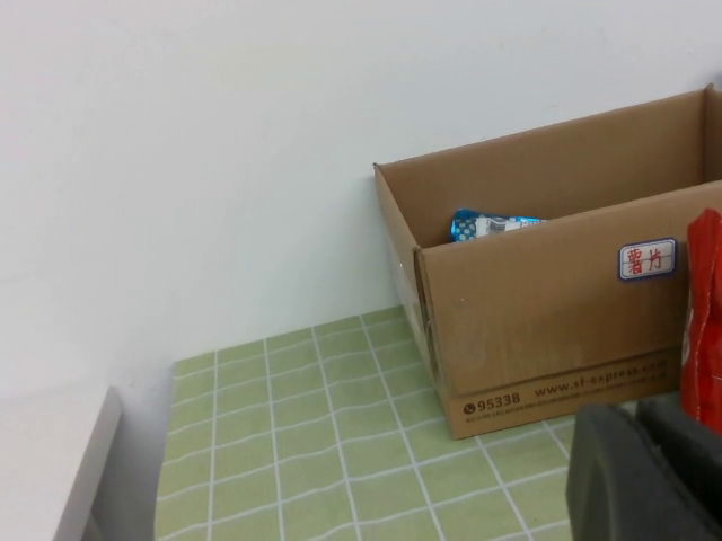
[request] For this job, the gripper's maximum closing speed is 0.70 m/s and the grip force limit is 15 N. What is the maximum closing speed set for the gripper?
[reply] The maximum closing speed is 0.70 m/s.
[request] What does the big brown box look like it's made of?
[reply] It looks like it's made of cardboard.
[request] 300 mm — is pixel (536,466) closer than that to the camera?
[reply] No.
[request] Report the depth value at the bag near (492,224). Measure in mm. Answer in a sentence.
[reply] The distance from the camera to the bag near (492,224) is 588 mm.
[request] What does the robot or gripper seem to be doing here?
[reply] It seems to be sorting packaged items into or out of an open container.
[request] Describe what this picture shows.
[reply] An open brown box with a blue packet inside stands on a green gridded surface against a white wall, with a shiny red item and a dark, blurry shape at the right edge.
